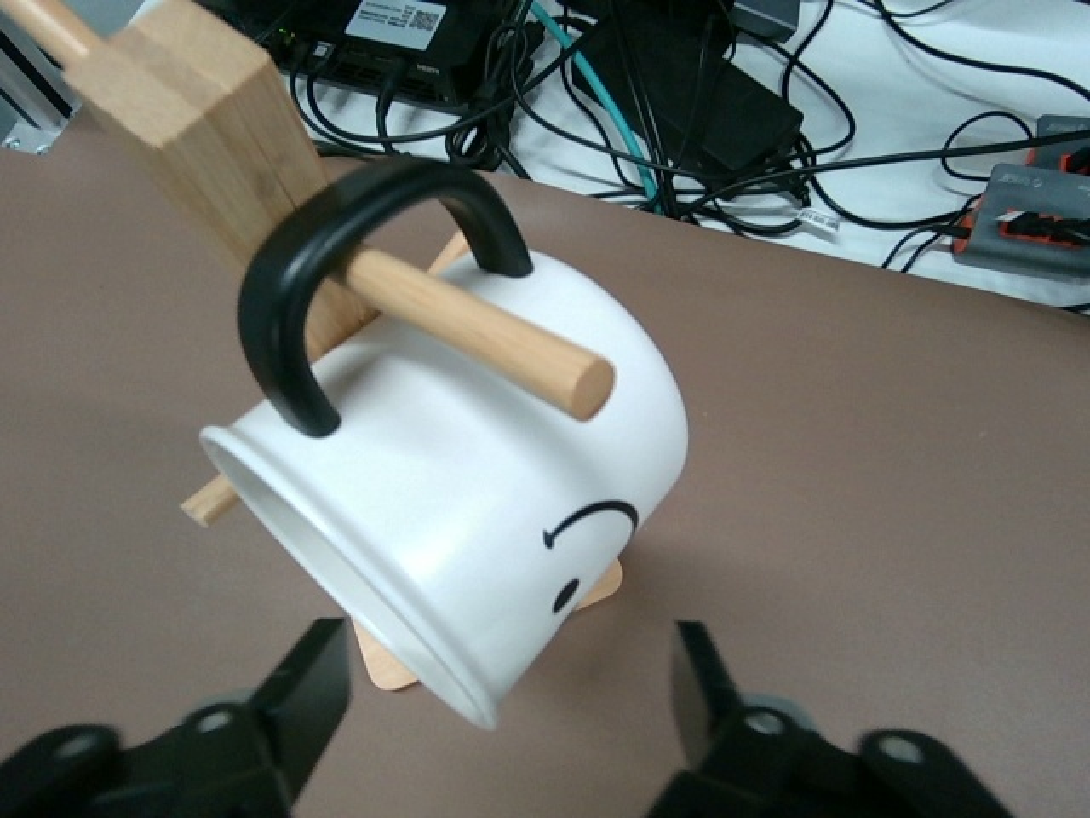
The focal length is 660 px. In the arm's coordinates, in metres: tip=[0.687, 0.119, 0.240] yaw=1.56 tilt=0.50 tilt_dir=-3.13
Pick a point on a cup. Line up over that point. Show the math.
Cup: at (455, 510)
Where the gripper would land: (508, 666)
Offset right in the image: about -0.005 m
Offset up in the image: about 0.024 m
Image right, in the arm's axes = (cos(yaw), sin(yaw)) = (cos(1.56), sin(1.56)) = (0.011, 1.000)
Image up, in the arm's axes = (-sin(yaw), cos(yaw)) = (-1.000, 0.011)
Move = offset right * image right + offset up * image up = -0.005 * (0.011, 1.000) + 0.024 * (-1.000, 0.011) = (-0.024, -0.005) m
New position = tip + move = (0.687, 0.119) + (-0.024, -0.005) = (0.663, 0.114) m
Length of the move = sqrt((-0.024)^2 + (-0.005)^2) = 0.025 m
Lined up before moving (within 0.02 m)? 0.025 >= 0.02, so no
